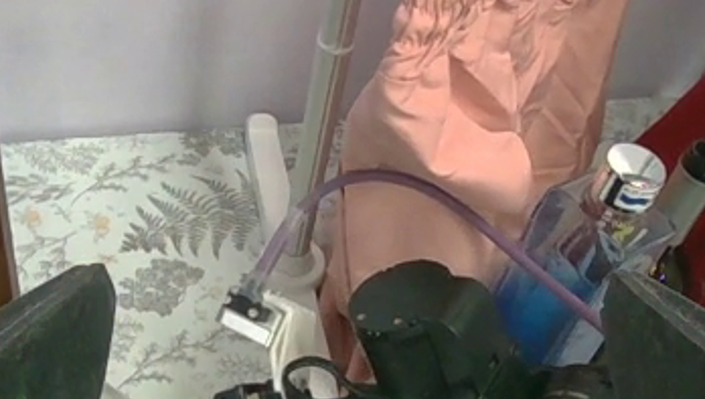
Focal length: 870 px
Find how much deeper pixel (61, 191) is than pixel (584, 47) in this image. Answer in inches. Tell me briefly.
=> by 4.4 inches
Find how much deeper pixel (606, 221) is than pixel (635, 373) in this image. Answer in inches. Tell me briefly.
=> by 13.2 inches
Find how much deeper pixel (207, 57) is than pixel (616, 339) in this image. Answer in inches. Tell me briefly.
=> by 26.2 inches
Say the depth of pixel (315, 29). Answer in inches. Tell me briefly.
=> I'd estimate 32.3 inches.
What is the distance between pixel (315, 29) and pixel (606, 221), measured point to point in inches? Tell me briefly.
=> About 16.8 inches.
